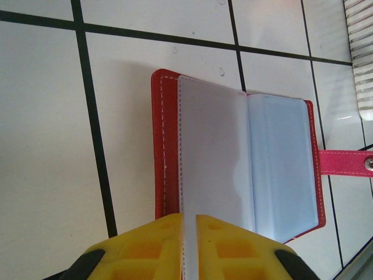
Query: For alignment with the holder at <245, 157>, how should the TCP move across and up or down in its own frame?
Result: right by 0.034 m, then up by 0.002 m
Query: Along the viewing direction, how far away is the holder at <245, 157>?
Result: approximately 0.139 m
